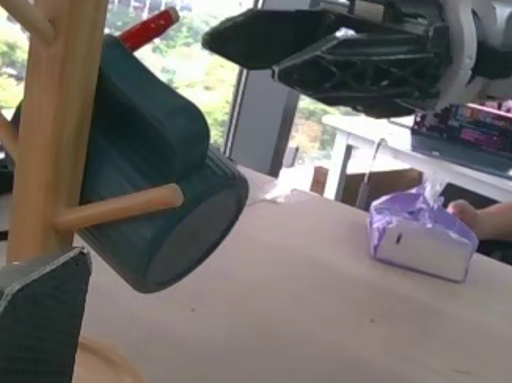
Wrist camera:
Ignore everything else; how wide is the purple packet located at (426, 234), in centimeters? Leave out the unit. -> 11.0
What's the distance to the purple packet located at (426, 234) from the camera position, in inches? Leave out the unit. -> 24.4
